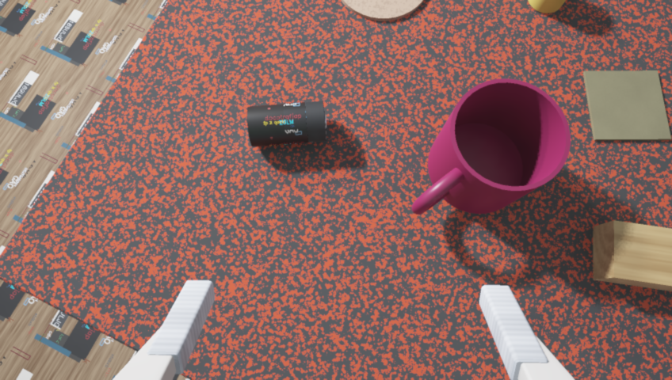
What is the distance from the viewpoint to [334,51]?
0.404 m

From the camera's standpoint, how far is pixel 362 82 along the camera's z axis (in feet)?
1.302

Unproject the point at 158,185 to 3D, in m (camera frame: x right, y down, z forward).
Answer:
(-0.147, -0.004, 0.373)

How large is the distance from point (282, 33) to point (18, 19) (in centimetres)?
149.2

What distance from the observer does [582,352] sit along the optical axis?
0.341 meters

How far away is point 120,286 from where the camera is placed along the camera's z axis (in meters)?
0.353

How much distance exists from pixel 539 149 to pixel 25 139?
4.890ft

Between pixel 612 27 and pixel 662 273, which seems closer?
pixel 662 273

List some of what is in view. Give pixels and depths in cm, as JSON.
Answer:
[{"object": "tile", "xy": [626, 105], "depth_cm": 38.9}, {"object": "mug", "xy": [497, 146], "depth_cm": 37.8}, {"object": "block", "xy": [633, 255], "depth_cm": 33.2}, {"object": "battery", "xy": [287, 123], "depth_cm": 35.3}]

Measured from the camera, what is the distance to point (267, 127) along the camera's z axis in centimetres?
35.3

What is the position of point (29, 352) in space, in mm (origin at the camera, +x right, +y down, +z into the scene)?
(-818, 435, 1206)

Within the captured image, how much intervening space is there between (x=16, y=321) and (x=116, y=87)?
3.809ft

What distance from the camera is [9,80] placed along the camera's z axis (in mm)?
1405

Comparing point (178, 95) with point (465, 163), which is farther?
point (178, 95)

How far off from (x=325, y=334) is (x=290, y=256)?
0.066m

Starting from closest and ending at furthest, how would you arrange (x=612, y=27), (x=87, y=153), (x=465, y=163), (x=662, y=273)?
(x=465, y=163), (x=662, y=273), (x=87, y=153), (x=612, y=27)

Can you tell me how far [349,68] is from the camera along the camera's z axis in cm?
40.0

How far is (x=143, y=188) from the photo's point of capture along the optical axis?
37.2cm
